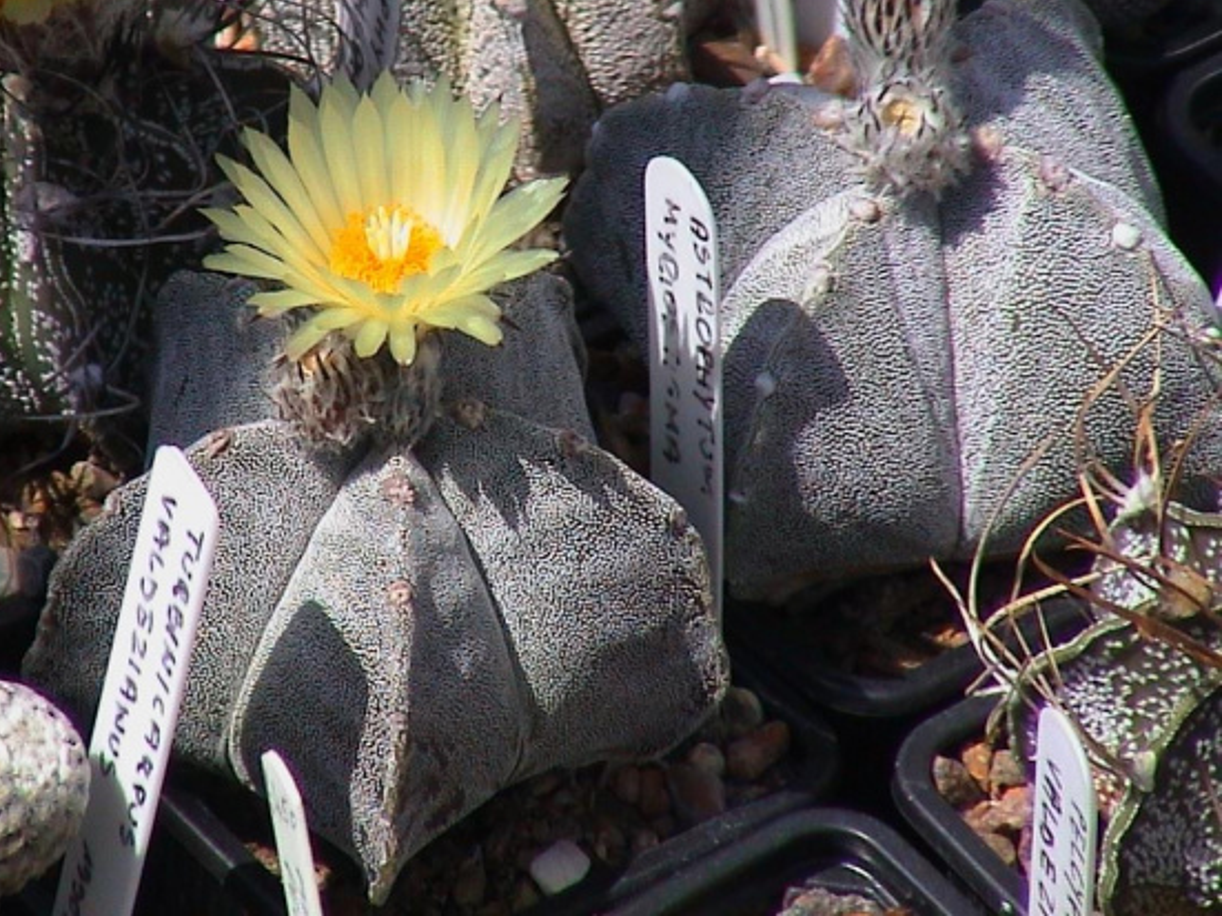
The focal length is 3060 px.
1. How far should the jaws open to grab the cactus plant at (398, 497)?
Approximately 111mm.
2. Determine the distance from the cactus plant at (398, 497) to the vertical plant tag at (686, 349).
Approximately 68mm.
